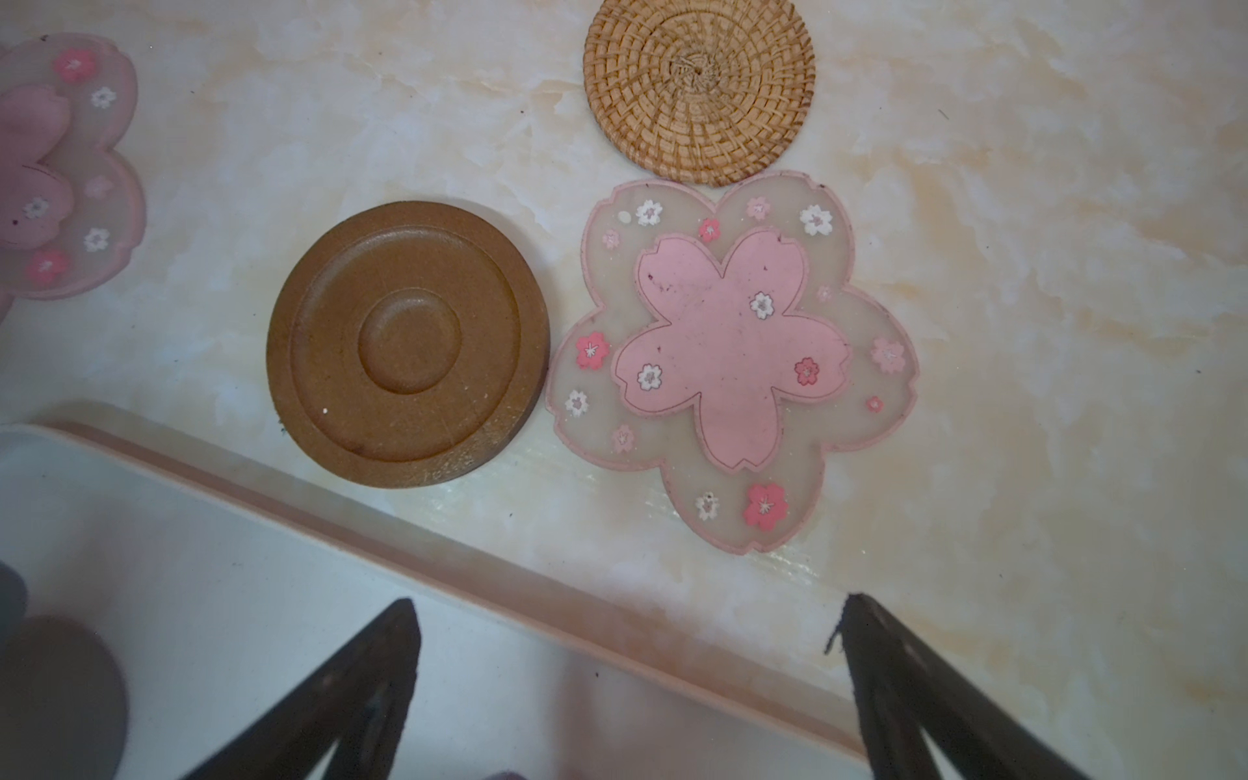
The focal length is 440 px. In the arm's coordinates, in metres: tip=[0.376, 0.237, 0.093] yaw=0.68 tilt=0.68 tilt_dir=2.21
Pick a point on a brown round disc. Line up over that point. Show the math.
Brown round disc: pixel (409, 326)
Going straight down, the gripper lands at: (622, 562)
Gap right in the picture ≈ -0.089 m
Gap up in the picture ≈ 0.087 m
Picture right, in the arm's axes = (cos(yaw), sin(yaw)) = (cos(0.68), sin(0.68)) = (0.778, 0.629)
Picture up, in the arm's axes = (-sin(yaw), cos(yaw)) = (-0.629, 0.778)
Move = gap right · picture right + gap up · picture up = -0.089 · (0.778, 0.629) + 0.087 · (-0.629, 0.778) = (-0.124, 0.012) m
Goal = tip + move = (0.376, 0.237) + (-0.124, 0.012) = (0.252, 0.249) m
Length of the move = √((-0.124)² + 0.012²) = 0.125 m
Lined up already (within 0.02 m)? 0.125 ≥ 0.02, so no
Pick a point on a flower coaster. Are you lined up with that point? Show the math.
Flower coaster: pixel (734, 366)
Going straight down, the gripper lands at: (622, 562)
Gap right in the picture ≈ 0.048 m
Gap up in the picture ≈ 0.073 m
Picture right, in the arm's axes = (cos(yaw), sin(yaw)) = (cos(0.68), sin(0.68)) = (0.778, 0.629)
Picture up, in the arm's axes = (-sin(yaw), cos(yaw)) = (-0.629, 0.778)
Move = gap right · picture right + gap up · picture up = 0.048 · (0.778, 0.629) + 0.073 · (-0.629, 0.778) = (-0.009, 0.087) m
Goal = tip + move = (0.376, 0.237) + (-0.009, 0.087) = (0.367, 0.324) m
Length of the move = √((-0.009)² + 0.087²) = 0.087 m
Lined up (within 0.02 m)? 0.087 ≥ 0.02, so no
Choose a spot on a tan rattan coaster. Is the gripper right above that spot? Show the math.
Tan rattan coaster: pixel (699, 71)
Going straight down, the gripper lands at: (622, 562)
Gap right in the picture ≈ 0.035 m
Gap up in the picture ≈ 0.204 m
Picture right, in the arm's axes = (cos(yaw), sin(yaw)) = (cos(0.68), sin(0.68)) = (0.778, 0.629)
Picture up, in the arm's axes = (-sin(yaw), cos(yaw)) = (-0.629, 0.778)
Move = gap right · picture right + gap up · picture up = 0.035 · (0.778, 0.629) + 0.204 · (-0.629, 0.778) = (-0.101, 0.181) m
Goal = tip + move = (0.376, 0.237) + (-0.101, 0.181) = (0.275, 0.418) m
Length of the move = √((-0.101)² + 0.181²) = 0.207 m
Lined up (within 0.02 m)? 0.207 ≥ 0.02, so no
